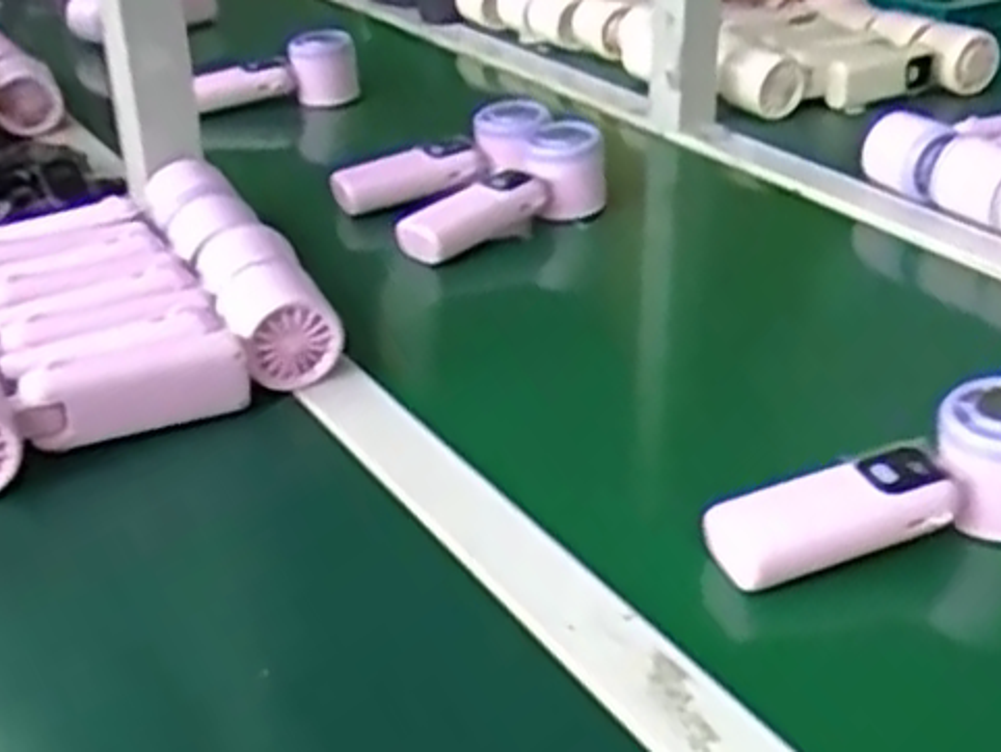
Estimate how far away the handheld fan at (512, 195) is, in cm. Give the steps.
Opposite edges: (395, 224), (604, 158)
Actual size ≈ 15.3 cm
Apparent size = √((604 − 395)² + (224 − 158)²) = 219 px
Focal length ≈ 1270 px
Depth = focal length × actual size / apparent size = 1270 × 15.3 / 219 = 88.7 cm
